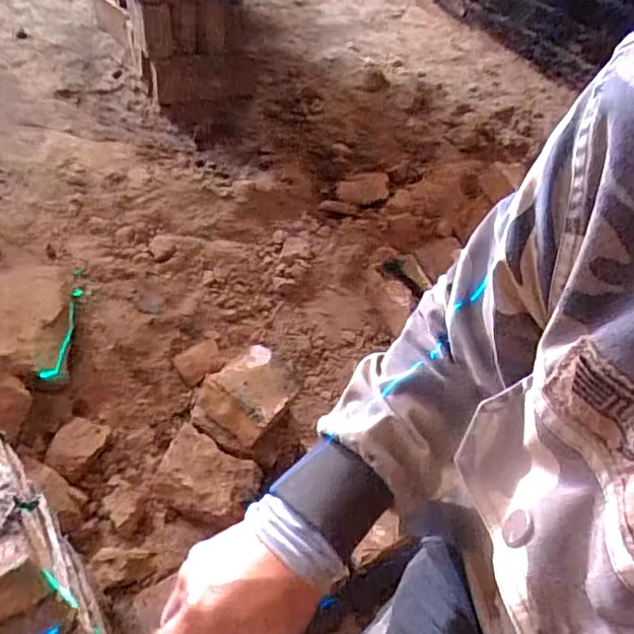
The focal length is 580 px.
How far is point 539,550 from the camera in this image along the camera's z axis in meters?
0.23

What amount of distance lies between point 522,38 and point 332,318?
1216 millimetres

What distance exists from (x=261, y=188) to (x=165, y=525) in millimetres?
712

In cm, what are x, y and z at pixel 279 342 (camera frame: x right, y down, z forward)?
(-6.9, 4.7, 107.1)

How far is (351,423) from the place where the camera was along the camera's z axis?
0.41 meters

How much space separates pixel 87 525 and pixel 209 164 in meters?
0.78

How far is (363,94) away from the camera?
1569 mm

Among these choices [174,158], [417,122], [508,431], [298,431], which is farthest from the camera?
[417,122]

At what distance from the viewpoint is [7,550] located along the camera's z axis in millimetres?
312

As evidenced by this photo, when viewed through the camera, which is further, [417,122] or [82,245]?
[417,122]

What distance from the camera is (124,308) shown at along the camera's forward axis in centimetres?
100.3

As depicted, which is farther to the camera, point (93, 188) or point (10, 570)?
point (93, 188)

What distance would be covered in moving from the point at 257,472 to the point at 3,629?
50.6 centimetres

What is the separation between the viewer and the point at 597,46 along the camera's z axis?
1408 mm

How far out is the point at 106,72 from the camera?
1527mm

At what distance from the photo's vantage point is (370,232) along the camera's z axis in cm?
124.8

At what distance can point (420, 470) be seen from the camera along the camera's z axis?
1.288 feet

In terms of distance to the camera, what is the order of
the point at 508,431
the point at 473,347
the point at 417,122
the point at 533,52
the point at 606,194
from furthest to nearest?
the point at 533,52 → the point at 417,122 → the point at 473,347 → the point at 508,431 → the point at 606,194

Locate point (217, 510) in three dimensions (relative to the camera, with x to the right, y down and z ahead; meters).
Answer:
(-0.137, 0.268, 0.803)

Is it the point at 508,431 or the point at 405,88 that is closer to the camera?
the point at 508,431

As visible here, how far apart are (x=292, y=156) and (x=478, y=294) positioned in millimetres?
1038

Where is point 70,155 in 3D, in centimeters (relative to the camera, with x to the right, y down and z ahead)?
(-52.2, -34.2, 122.8)

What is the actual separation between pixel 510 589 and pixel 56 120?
1432 millimetres
